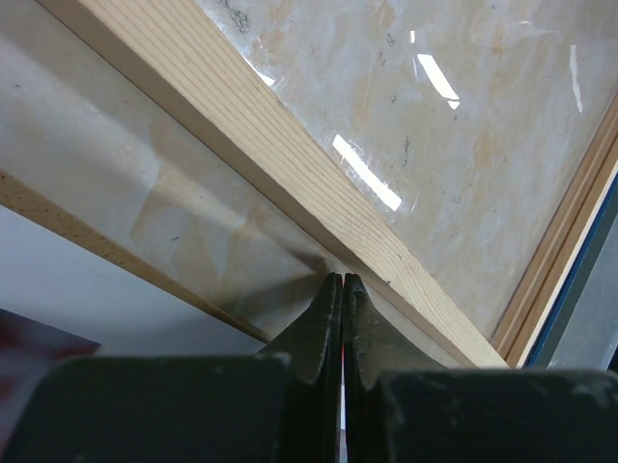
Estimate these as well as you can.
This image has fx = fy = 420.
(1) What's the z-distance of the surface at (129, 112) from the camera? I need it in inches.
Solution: It's 3.6 in away.
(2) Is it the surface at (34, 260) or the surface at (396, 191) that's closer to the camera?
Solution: It looks like the surface at (34, 260) is nearer.
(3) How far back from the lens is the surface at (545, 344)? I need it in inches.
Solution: Close to 14.3 in.
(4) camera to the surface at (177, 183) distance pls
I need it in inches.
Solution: Somewhere near 4.1 in.
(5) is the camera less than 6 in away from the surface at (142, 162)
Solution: yes
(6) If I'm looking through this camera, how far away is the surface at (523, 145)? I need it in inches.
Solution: About 9.0 in.
